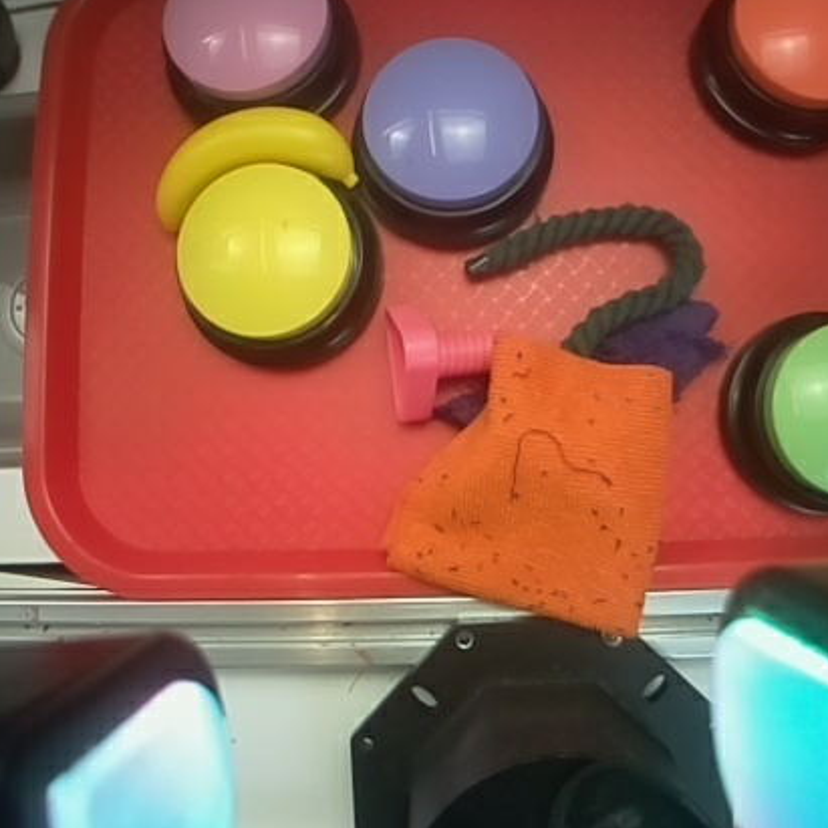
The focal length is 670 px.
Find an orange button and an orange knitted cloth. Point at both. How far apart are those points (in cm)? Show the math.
Orange button: pixel (806, 27), depth ≈ 25.1 cm
Orange knitted cloth: pixel (534, 476), depth ≈ 24.1 cm
Offset across the image ≈ 20.8 cm
Depth offset = 25.1 − 24.1 = 1.0 cm
Total distance = √(offset across the image² + depth offset²) = √(20.8² + 1.0²) = 20.8 cm
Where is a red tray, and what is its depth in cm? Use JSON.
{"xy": [95, 468], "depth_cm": 27.3}
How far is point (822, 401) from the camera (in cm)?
25.0
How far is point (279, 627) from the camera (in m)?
0.269
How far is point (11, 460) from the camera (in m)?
0.274
